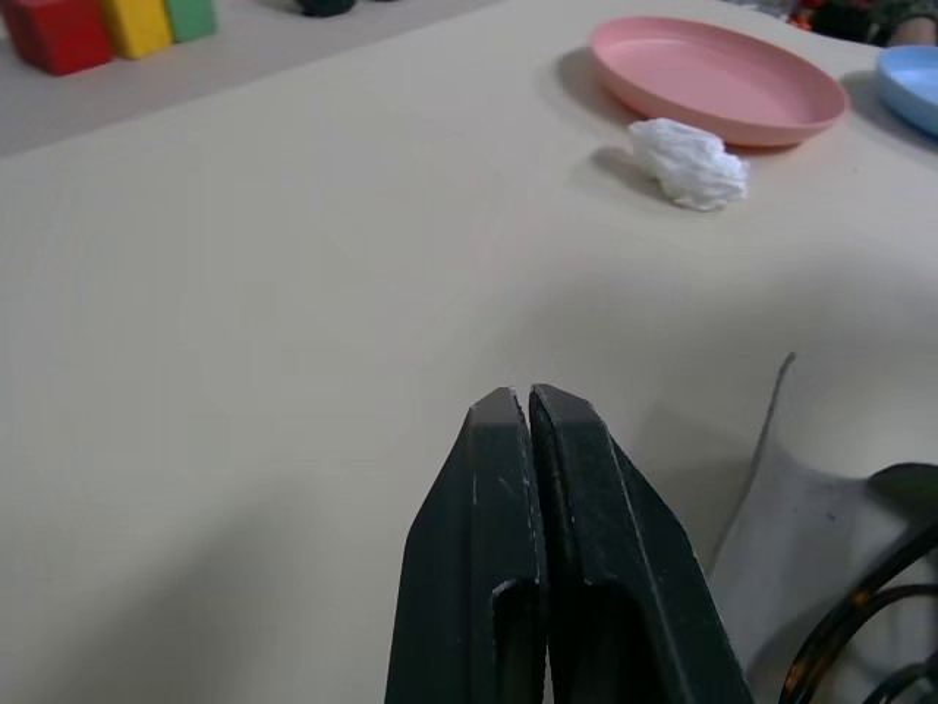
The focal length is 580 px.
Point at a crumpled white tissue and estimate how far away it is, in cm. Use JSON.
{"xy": [691, 163], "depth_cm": 31.3}
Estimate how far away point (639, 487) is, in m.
0.07
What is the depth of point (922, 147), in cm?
42.6
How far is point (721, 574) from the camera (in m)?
0.17
